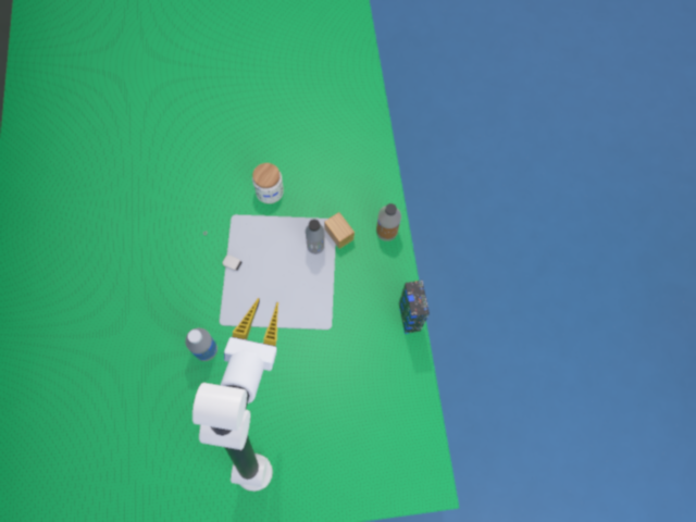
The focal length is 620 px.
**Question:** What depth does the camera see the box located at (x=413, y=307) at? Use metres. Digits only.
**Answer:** 1.48

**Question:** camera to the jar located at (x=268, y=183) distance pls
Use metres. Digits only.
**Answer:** 1.66

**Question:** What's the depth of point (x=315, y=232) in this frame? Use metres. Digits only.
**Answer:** 1.59

